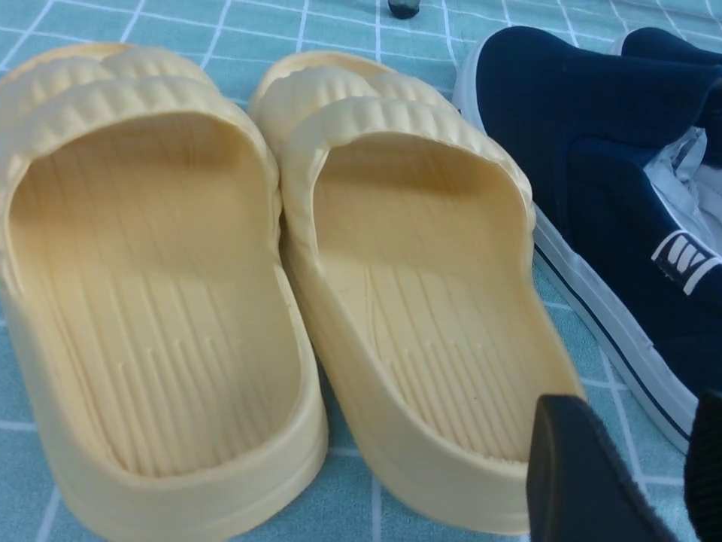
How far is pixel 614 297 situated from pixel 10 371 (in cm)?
23.3

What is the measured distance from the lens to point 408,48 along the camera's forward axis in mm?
474

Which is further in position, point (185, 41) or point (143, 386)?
point (185, 41)

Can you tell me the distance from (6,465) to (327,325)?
11.2 cm

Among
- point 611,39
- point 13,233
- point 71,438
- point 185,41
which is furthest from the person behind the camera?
point 611,39

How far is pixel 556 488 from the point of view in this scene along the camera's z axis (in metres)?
0.086

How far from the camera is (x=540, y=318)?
0.852 feet

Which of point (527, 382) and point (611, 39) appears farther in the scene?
point (611, 39)

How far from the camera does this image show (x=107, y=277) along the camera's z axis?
245 mm

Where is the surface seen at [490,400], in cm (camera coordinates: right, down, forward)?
(4.7, 4.7, 24.2)

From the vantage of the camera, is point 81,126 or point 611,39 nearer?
point 81,126

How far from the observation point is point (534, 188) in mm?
315

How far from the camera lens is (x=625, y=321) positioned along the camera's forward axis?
0.275 metres

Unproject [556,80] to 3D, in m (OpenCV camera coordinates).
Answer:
(0.091, -0.089, 0.316)

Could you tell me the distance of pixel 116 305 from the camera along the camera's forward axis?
0.239 m

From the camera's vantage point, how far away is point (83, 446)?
184 mm

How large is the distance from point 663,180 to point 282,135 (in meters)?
0.176

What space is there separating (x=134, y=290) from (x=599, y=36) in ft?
1.496

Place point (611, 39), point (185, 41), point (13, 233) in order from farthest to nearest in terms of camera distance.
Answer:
point (611, 39) → point (185, 41) → point (13, 233)

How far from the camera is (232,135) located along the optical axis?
0.270 meters

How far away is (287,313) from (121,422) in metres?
0.061

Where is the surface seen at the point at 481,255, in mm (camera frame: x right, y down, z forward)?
(50, -6, 280)

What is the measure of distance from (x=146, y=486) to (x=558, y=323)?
0.635 feet
